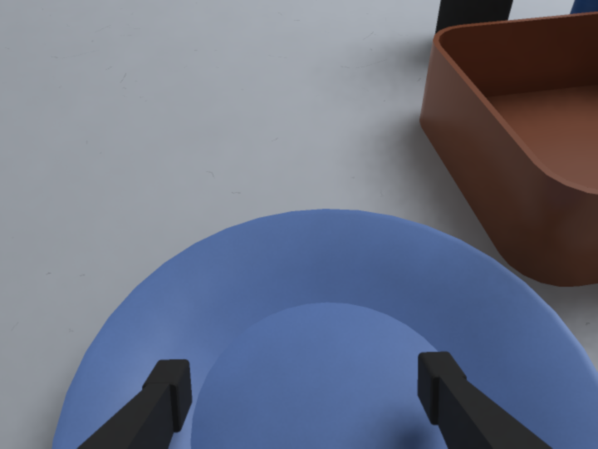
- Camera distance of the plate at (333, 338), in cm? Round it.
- about 17 cm
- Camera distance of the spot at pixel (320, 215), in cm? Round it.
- about 19 cm
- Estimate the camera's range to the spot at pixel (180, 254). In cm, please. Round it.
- about 18 cm
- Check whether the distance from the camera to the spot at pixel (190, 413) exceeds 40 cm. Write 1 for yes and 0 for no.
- 0
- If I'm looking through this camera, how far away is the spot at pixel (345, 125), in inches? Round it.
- about 11 in
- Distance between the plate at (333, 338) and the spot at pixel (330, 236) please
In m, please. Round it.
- about 0.04 m
